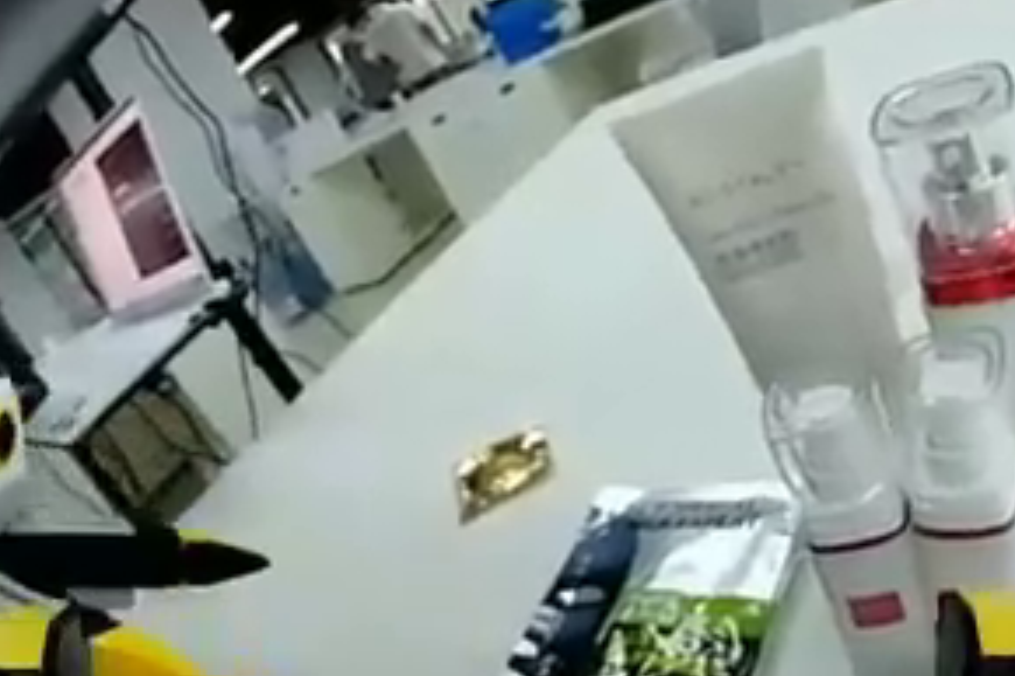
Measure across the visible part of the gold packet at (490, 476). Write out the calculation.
Actual span: about 6.5 cm
Endpoints: (455, 496), (547, 445)
Span in the image = sqrt((547 - 455)^2 + (496 - 445)^2) = 105 px
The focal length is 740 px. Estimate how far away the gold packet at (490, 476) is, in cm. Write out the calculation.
Distance = focal length * actual span / span in the image = 740 * 6.5 / 105 = 45.8 cm
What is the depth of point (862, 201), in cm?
18.2
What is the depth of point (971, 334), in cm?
14.7
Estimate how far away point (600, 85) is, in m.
2.898
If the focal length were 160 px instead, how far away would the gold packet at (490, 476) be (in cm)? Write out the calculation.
Distance = focal length * actual span / span in the image = 160 * 6.5 / 105 = 9.9 cm
